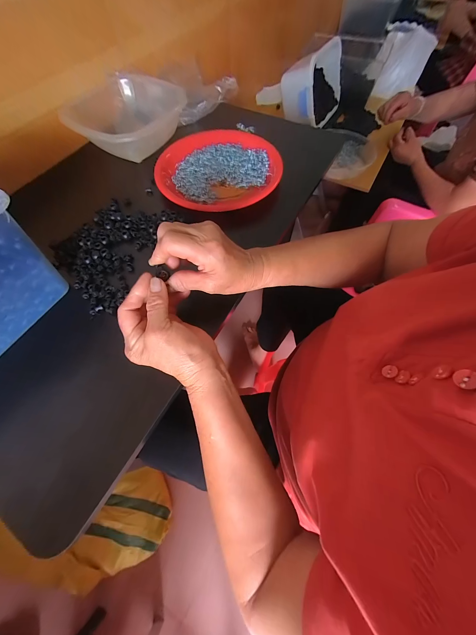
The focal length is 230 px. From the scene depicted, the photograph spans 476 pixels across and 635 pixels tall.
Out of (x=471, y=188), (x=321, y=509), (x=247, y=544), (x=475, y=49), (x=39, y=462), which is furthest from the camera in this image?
(x=475, y=49)

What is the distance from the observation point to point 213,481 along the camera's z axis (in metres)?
0.241

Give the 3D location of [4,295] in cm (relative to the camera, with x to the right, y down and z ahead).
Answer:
(-27.2, -2.6, 25.9)

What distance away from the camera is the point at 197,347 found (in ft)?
0.786

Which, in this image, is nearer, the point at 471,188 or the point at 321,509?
the point at 321,509

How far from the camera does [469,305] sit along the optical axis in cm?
18.1

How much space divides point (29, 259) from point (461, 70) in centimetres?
226.9

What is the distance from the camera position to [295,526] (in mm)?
251

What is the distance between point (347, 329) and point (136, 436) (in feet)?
1.041

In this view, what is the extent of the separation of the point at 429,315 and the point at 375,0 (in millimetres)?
2240

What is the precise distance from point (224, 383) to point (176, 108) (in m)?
0.559

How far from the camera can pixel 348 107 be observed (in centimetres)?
90.3

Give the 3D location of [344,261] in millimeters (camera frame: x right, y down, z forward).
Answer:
(143, -76, 312)

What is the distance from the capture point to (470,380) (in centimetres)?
14.4

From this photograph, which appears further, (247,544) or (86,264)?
(86,264)

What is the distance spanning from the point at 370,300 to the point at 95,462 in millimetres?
389

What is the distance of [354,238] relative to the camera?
0.314m

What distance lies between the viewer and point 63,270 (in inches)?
13.61

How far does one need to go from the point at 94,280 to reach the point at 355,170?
824 mm

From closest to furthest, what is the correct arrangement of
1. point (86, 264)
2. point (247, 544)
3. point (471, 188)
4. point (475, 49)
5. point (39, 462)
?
point (247, 544) → point (39, 462) → point (86, 264) → point (471, 188) → point (475, 49)

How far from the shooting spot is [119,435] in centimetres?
31.6

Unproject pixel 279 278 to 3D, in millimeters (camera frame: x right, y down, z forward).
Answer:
(53, -51, 297)

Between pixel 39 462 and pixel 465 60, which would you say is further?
pixel 465 60
